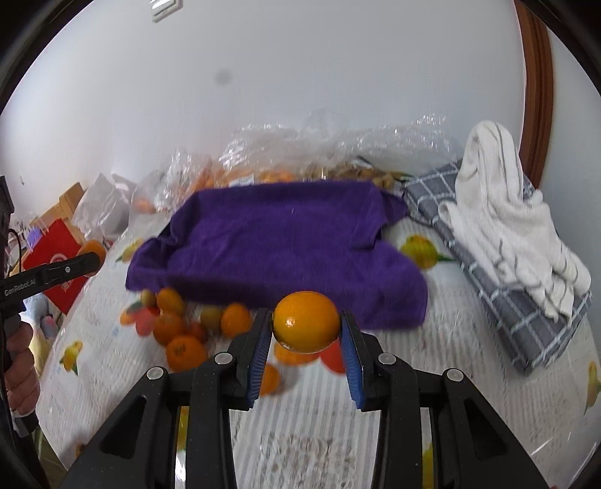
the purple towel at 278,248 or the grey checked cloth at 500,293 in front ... The grey checked cloth.
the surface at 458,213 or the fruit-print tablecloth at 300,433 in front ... The fruit-print tablecloth at 300,433.
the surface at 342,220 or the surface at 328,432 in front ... The surface at 328,432.
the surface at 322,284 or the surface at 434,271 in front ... The surface at 322,284.
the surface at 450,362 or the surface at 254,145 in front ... The surface at 450,362.
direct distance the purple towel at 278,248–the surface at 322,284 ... 111 mm.
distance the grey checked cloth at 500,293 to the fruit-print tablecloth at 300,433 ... 230 mm.
